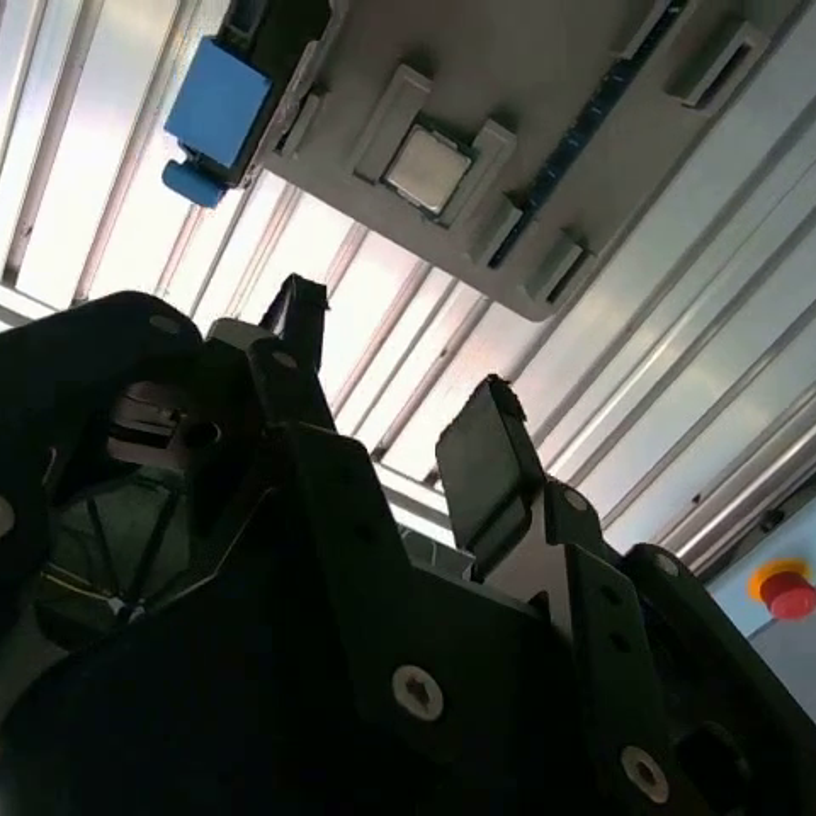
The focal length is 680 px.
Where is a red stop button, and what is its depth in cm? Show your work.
Pixel: (789, 595)
Edges: (772, 575), (805, 616)
Apparent size = √((805 − 772)² + (616 − 575)²) = 53 px
Real size ≈ 3.0 cm
Depth = focal length × real size ÷ apparent size = 680 × 3.0 ÷ 53 = 38.5 cm
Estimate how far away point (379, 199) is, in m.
0.339
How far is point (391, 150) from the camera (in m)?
0.321
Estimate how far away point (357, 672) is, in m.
0.063
